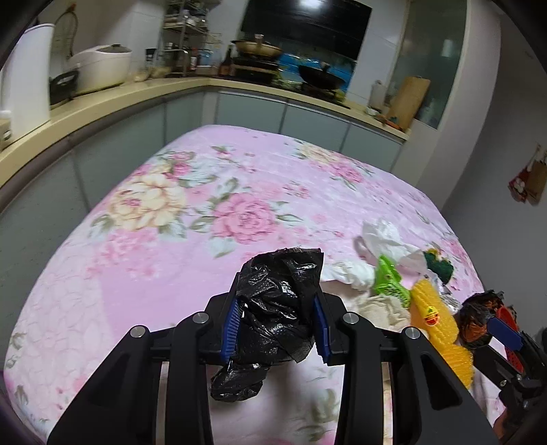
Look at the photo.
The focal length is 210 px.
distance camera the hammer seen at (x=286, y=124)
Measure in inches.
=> I can't tell, because I don't see any hammer.
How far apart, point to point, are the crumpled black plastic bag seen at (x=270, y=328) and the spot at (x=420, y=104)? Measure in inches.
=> 54.9 inches
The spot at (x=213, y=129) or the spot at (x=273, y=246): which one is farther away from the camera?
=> the spot at (x=213, y=129)
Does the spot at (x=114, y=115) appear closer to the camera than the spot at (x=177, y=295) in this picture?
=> nope
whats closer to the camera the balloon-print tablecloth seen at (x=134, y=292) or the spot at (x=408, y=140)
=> I can't spot any balloon-print tablecloth.
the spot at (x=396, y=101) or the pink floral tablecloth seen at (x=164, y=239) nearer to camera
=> the pink floral tablecloth seen at (x=164, y=239)
